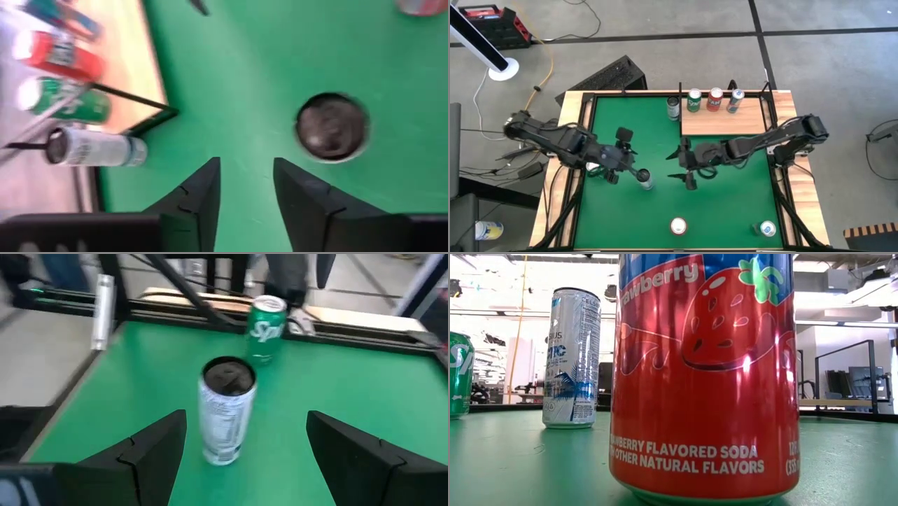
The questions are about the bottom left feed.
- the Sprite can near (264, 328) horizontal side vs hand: right
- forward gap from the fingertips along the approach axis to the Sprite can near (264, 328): 295 mm
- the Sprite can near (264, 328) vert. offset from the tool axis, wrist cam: 4 mm up
